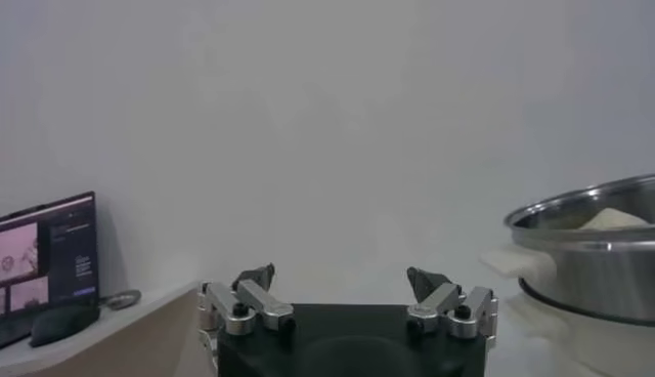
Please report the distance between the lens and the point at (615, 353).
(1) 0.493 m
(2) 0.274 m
(2) 0.274 m
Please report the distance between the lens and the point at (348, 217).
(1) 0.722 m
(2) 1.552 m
(1) 0.722 m
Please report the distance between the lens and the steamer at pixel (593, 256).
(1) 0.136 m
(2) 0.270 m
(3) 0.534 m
(2) 0.270 m
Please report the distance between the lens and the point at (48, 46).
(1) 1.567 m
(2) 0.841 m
(2) 0.841 m
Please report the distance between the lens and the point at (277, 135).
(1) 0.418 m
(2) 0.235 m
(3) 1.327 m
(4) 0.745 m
(4) 0.745 m
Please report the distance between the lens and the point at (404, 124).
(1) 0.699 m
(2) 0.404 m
(1) 0.699 m
